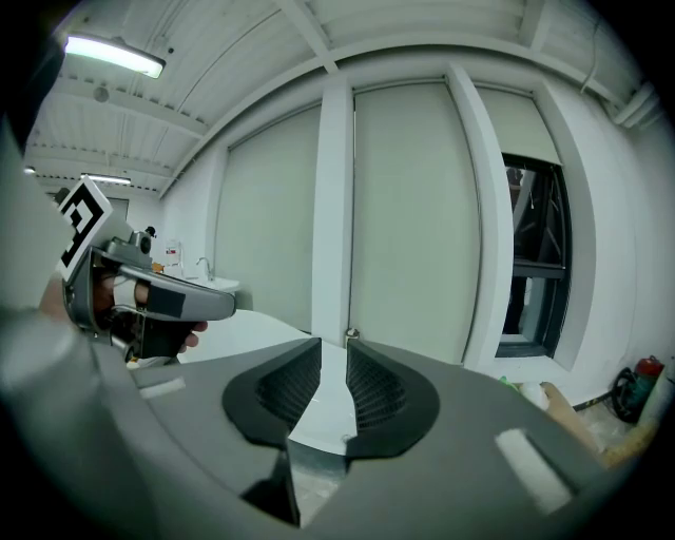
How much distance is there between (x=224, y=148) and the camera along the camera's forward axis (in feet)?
5.566

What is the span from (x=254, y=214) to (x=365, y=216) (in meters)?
1.123

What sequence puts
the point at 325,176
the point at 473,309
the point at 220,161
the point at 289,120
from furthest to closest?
the point at 220,161 > the point at 289,120 > the point at 325,176 > the point at 473,309

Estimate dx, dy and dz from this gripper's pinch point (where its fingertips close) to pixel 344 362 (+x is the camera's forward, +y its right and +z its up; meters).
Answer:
(0.760, 0.051, -0.526)

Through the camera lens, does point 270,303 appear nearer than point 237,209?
Yes

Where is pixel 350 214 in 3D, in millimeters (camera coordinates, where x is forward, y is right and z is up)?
(1017, 90, 334)

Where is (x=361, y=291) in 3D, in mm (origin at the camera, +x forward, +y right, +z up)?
(1034, 160, -172)

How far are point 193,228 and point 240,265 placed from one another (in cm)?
128.5

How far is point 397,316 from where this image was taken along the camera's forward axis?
939mm

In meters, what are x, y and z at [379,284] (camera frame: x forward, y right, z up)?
(0.985, 0.267, -0.119)

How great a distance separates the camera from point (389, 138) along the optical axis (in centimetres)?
91.7

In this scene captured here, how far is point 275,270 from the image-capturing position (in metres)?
1.349

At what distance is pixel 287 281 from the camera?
1.300 m

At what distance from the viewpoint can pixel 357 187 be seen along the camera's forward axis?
1.029m

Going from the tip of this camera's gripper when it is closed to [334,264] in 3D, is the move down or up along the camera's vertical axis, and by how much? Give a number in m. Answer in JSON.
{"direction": "up", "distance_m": 0.061}

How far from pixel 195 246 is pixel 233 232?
863 millimetres

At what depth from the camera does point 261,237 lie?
1.422 m

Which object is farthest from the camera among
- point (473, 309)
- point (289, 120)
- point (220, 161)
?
point (220, 161)

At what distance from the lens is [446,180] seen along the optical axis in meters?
0.791

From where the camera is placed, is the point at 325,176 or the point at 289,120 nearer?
the point at 325,176

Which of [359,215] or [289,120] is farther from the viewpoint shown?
[289,120]

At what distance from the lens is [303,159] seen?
121.7 centimetres

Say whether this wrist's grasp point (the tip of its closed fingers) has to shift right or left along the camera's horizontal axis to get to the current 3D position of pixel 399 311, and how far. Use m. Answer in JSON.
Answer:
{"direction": "right", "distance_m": 0.394}

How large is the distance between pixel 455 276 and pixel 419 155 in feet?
2.607

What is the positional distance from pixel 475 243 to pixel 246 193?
2061 millimetres

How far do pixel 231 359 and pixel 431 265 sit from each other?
3.273 feet

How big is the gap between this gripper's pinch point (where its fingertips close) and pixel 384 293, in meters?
0.925
